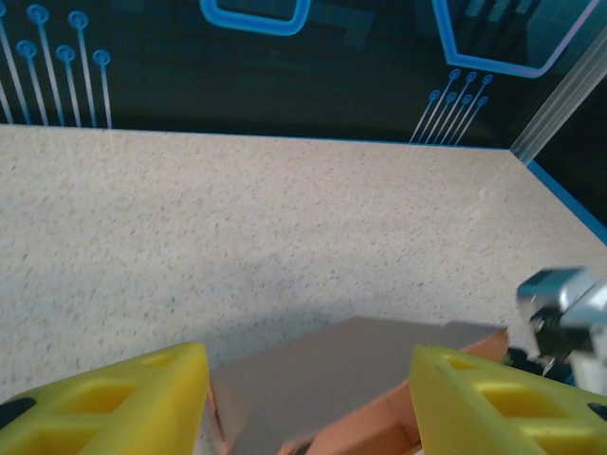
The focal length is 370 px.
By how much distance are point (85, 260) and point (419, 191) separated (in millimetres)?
452

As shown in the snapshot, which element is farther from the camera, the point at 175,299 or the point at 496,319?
the point at 496,319

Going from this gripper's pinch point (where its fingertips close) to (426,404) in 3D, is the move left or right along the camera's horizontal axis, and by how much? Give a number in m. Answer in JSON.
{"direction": "right", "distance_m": 0.026}

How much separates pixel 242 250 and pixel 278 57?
282 mm

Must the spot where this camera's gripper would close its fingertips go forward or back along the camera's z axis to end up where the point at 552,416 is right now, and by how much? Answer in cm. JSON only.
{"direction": "back", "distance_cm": 3.4}

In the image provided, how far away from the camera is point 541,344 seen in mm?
183

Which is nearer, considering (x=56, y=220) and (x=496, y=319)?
(x=56, y=220)

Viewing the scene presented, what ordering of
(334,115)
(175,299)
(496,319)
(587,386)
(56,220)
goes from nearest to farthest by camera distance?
(587,386)
(175,299)
(56,220)
(496,319)
(334,115)

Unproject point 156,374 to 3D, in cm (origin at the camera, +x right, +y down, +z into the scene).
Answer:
(-2.9, 2.9, 7.2)

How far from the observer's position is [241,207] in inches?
17.58

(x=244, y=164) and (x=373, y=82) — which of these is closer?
(x=244, y=164)

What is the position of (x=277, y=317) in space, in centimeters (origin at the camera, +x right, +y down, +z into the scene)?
(-2.5, 8.7, 35.6)

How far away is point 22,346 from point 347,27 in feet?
1.679

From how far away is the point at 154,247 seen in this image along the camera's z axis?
37.4 centimetres

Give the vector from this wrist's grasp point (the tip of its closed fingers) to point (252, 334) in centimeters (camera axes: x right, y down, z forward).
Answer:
(-4.8, 6.4, 24.5)

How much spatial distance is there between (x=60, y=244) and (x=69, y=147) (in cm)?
15.3

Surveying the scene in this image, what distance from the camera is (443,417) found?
0.237 feet

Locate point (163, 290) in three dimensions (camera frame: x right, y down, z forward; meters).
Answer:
(-0.131, 0.059, 0.344)

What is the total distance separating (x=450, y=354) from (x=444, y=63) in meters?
0.620

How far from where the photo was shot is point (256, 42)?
19.06 inches

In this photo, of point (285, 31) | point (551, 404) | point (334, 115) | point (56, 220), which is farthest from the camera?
point (334, 115)

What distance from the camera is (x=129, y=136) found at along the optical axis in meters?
0.482

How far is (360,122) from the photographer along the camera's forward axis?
0.628 meters

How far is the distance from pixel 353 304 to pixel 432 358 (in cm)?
31.6

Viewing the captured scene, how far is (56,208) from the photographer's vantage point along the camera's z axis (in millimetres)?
377

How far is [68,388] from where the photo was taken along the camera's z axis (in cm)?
6.7

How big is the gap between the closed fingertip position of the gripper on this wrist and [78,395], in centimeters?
5.0
